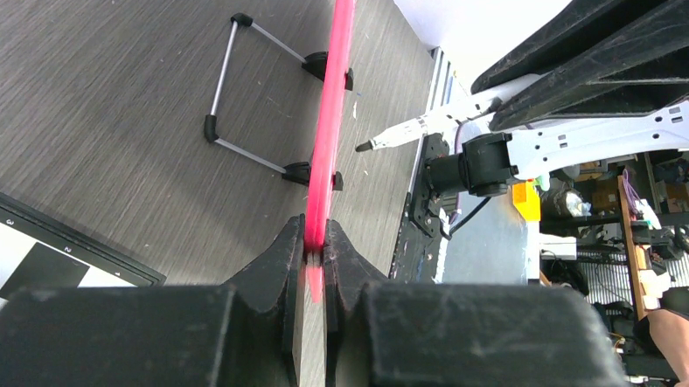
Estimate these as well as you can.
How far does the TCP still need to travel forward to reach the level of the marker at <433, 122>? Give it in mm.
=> 34
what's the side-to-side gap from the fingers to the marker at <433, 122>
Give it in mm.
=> right: 49
